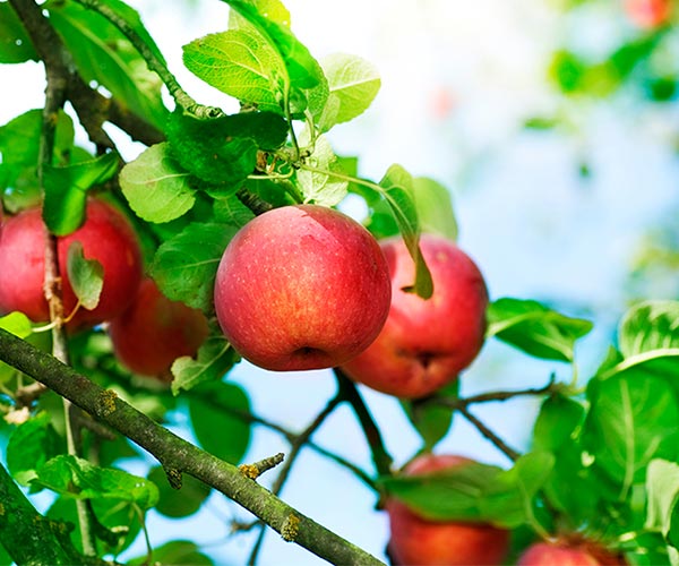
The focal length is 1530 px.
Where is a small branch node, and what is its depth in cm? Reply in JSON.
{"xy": [260, 466], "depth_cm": 59.9}
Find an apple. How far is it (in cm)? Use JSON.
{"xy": [302, 289], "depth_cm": 64.5}
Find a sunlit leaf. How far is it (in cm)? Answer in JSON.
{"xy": [94, 481], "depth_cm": 66.7}
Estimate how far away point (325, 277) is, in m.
0.645
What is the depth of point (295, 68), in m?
0.623
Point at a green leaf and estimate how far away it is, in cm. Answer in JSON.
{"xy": [407, 223], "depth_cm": 67.7}
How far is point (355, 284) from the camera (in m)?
0.649
